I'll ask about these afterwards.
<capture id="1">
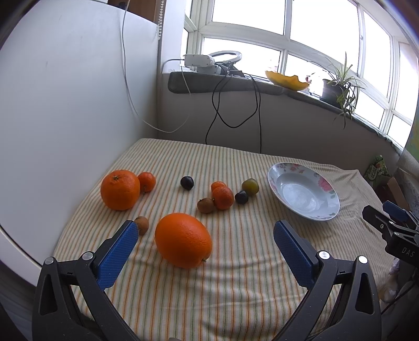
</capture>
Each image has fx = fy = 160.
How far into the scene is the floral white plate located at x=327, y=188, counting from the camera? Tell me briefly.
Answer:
Looks like 29.2 cm.
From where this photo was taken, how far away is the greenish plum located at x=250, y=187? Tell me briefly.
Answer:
29.0 cm or so.
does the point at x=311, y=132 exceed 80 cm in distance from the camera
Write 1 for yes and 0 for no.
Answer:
0
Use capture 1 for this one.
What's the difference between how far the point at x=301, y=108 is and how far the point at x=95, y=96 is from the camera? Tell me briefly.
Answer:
Just about 26.7 cm.
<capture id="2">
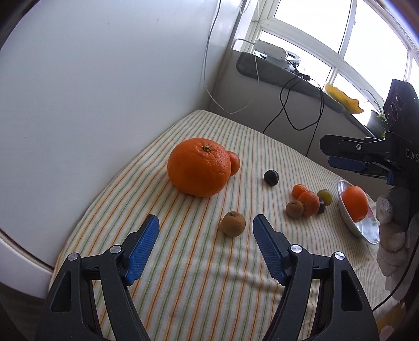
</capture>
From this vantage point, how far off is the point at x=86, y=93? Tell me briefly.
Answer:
The point at x=86, y=93 sits about 9.0 cm away.
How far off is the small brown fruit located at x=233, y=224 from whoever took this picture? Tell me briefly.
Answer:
It's about 15.0 cm away.
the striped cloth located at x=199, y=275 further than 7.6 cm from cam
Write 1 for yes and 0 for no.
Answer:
1
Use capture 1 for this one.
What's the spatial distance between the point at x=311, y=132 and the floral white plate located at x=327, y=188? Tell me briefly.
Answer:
Somewhere around 37.2 cm.
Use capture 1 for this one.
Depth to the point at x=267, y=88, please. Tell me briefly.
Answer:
Its depth is about 48.6 cm.
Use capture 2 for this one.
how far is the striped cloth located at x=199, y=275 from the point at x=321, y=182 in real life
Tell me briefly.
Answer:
Somewhere around 33.4 cm.
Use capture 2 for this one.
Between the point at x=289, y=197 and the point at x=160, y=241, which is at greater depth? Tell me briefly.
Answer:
The point at x=289, y=197 lies farther out.
